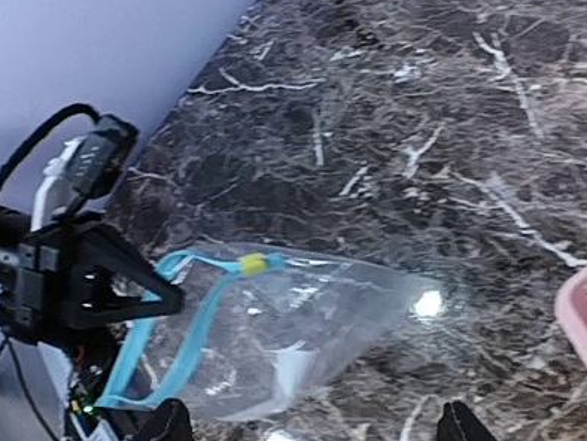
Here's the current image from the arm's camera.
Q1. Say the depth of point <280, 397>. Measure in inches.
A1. 12.7 in.

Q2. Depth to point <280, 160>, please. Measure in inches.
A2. Around 23.8 in.

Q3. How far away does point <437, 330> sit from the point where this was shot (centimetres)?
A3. About 40.1 cm.

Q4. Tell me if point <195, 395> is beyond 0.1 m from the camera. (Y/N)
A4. Y

